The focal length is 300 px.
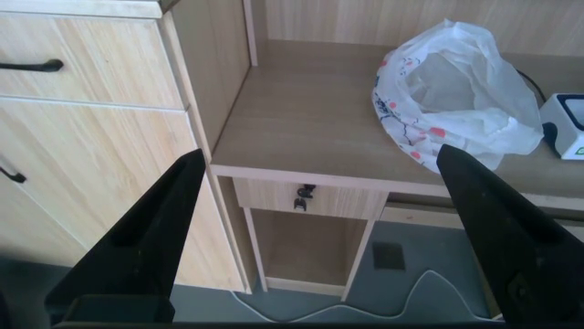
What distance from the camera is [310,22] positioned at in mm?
718

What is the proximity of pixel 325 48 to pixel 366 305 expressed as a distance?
804 millimetres

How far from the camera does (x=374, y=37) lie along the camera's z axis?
0.73m

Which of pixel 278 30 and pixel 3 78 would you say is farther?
pixel 278 30

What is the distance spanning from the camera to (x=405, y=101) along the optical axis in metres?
0.48

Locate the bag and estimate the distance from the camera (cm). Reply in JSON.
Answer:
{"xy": [456, 91], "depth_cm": 61.4}

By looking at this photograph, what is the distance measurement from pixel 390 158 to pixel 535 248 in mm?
451

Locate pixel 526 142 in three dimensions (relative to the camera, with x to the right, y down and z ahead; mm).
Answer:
(346, -47, 443)

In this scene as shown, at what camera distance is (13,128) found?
484 millimetres

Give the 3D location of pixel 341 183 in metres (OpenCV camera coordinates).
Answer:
(0.079, 0.017, 0.491)

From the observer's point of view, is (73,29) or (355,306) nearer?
(73,29)

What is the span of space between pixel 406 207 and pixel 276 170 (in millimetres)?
253

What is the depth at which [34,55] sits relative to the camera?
0.38 metres

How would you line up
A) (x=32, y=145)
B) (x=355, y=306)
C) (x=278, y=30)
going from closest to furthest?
(x=32, y=145) → (x=278, y=30) → (x=355, y=306)

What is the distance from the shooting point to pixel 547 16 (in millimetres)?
653

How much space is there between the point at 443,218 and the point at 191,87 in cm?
49.4

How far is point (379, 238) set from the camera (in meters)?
1.12

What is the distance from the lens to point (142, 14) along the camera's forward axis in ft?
1.05
